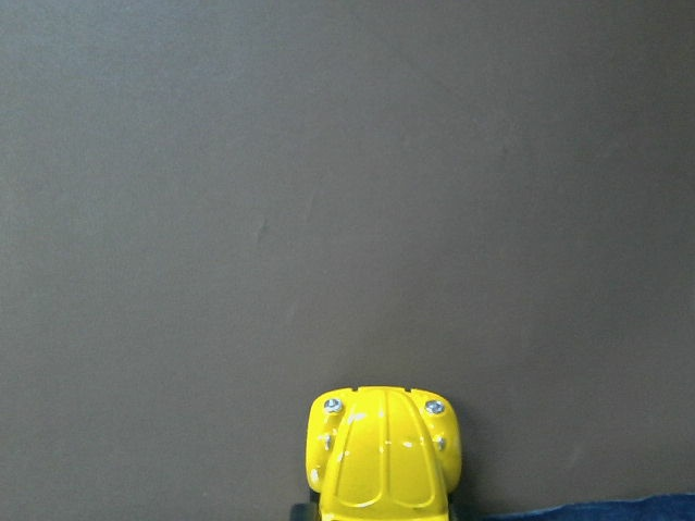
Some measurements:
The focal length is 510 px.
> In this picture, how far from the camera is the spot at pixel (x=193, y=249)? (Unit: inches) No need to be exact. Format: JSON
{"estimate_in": 7}
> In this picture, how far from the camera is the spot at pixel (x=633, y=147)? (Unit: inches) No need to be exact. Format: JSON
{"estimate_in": 7}
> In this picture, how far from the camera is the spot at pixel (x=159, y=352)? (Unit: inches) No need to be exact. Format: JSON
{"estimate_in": 7}
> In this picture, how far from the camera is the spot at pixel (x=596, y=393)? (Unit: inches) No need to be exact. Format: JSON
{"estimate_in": 7}
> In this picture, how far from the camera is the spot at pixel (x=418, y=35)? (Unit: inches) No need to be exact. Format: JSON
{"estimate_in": 7}
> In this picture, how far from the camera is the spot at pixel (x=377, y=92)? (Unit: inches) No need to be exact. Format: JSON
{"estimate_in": 7}
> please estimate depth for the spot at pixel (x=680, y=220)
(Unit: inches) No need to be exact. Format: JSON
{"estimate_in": 7}
